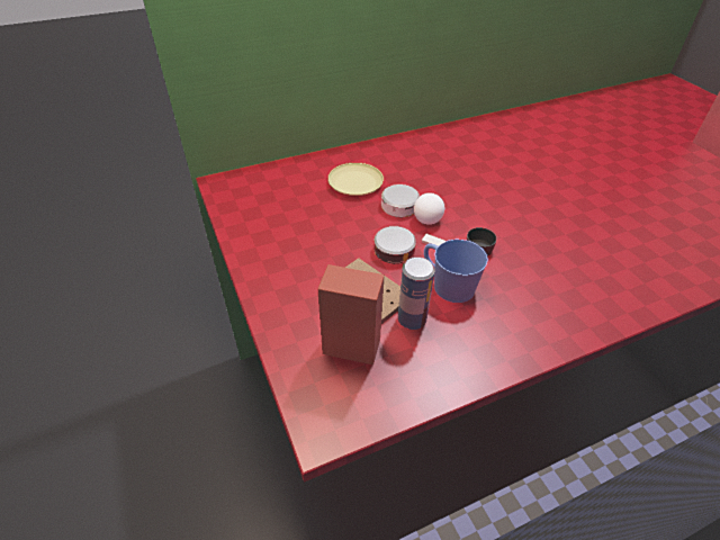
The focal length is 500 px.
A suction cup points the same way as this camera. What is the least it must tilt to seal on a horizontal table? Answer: 45 deg
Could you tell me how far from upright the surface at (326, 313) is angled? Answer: 0 deg
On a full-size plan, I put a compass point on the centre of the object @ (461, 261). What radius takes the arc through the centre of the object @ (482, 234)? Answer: 13.1 centimeters
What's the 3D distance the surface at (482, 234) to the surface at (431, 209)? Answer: 11.9 centimeters
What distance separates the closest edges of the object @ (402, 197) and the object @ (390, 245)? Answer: 6.7 centimeters
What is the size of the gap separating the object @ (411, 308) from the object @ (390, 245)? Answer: 11.6 centimeters
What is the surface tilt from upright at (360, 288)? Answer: 90 deg
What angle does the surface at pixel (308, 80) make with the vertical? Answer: 0 deg
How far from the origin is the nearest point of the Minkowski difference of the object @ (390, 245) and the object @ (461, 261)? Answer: 3.0 centimeters
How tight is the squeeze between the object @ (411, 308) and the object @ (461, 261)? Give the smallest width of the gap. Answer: 4.6 centimeters
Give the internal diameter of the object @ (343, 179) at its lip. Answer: 12.9 centimeters
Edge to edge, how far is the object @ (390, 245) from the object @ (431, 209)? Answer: 5.2 centimeters
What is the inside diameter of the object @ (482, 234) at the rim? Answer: 5.8 centimeters
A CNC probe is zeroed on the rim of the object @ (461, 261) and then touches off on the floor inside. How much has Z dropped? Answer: 7.9 centimeters
